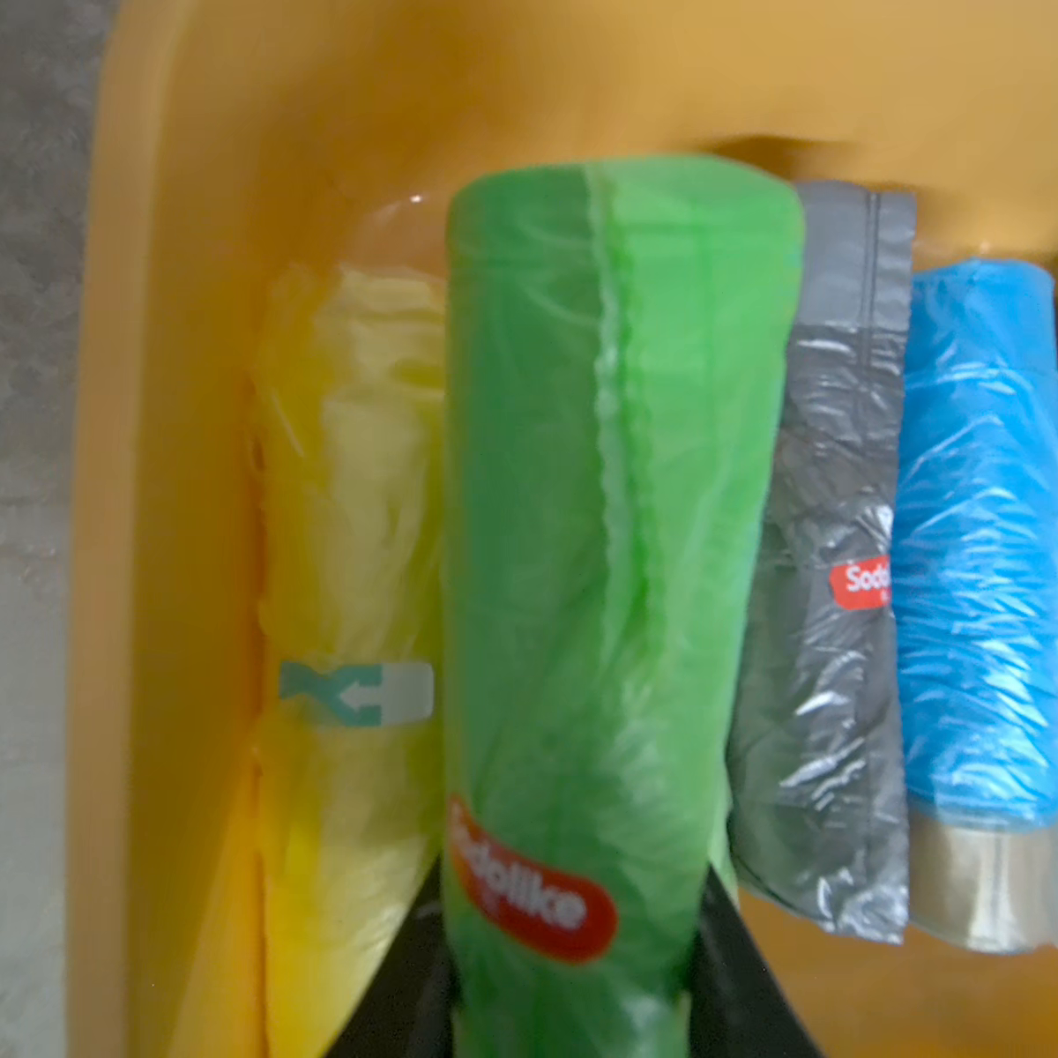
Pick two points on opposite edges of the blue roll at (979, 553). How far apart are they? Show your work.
Actual size ≈ 12.1 cm
Edges: (971, 261), (988, 830)
Size in the image = √((988 - 971)² + (830 - 261)²) = 569 px
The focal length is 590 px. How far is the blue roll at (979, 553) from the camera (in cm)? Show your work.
Depth = focal length · actual size / size in the image = 590 · 12.1 / 569 = 12.5 cm
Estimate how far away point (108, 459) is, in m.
0.07
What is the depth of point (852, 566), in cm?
12.4
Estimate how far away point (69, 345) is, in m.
0.14
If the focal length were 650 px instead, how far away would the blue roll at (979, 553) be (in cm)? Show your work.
Depth = focal length · actual size / size in the image = 650 · 12.1 / 569 = 13.8 cm
